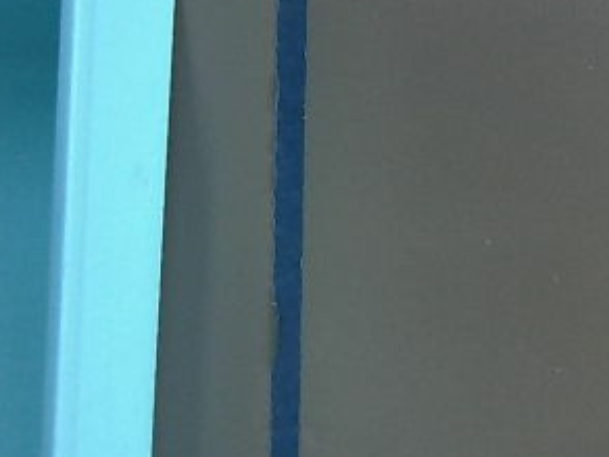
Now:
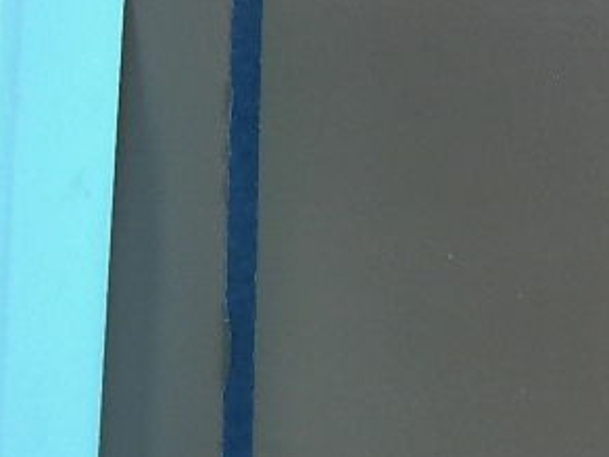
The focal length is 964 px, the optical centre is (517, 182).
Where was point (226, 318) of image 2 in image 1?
[273, 301]
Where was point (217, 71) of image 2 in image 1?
[264, 65]
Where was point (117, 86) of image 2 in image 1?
[169, 79]
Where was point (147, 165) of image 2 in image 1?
[197, 155]
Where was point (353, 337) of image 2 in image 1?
[395, 319]
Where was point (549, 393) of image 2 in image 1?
[583, 372]
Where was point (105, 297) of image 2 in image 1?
[158, 281]
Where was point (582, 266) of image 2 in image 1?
out of view
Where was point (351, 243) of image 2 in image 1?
[392, 229]
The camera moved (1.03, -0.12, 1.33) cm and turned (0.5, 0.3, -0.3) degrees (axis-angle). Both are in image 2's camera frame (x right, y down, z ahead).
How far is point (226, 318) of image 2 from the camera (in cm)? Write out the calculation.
Match in image 1: (273, 301)
Lens distortion: small
Without the rotation = (273, 301) rotated by (-0.5, -0.3, 0.3) degrees = (267, 308)
Parallax in x = 267 - 226 = 41 px
Pixels from centre = 267 - 517 = -250 px
Depth = (focal length * move right - pixels from centre * move ahead) / parallax = (964 * 1.03 - (-250) * 1.33) / 41 = (992.92 - (-332.5)) / 41 = 1325.42 / 41 = 32.3 cm
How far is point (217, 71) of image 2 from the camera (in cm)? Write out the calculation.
Match in image 1: (264, 65)
Lens distortion: small
Without the rotation = (264, 65) rotated by (-0.5, -0.3, 0.3) degrees = (259, 72)
Parallax in x = 259 - 217 = 42 px
Pixels from centre = 259 - 517 = -258 px
Depth = (focal length * move right - pixels from centre * move ahead) / parallax = (964 * 1.03 - (-258) * 1.33) / 42 = (992.92 - (-343.14)) / 42 = 1336.06 / 42 = 31.8 cm
